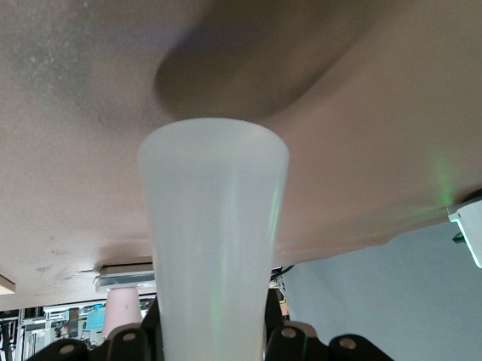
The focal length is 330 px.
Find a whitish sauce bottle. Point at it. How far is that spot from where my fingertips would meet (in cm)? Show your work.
Where the fingertips would meet: pixel (217, 303), depth ≈ 16.4 cm
Whitish sauce bottle: pixel (212, 233), depth ≈ 12.1 cm
Forward = object depth - fingertip depth = 12.1 - 16.4 = -4.3 cm
Right of the fingertips ≈ 0.1 cm
Down from the fingertips ≈ -4.1 cm
Total distance = √(forward² + right² + down²) = √((-4.3)² + 0.1² + (-4.1)²) = 5.9 cm
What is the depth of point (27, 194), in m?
0.238
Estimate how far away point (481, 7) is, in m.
0.122
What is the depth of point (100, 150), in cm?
18.9
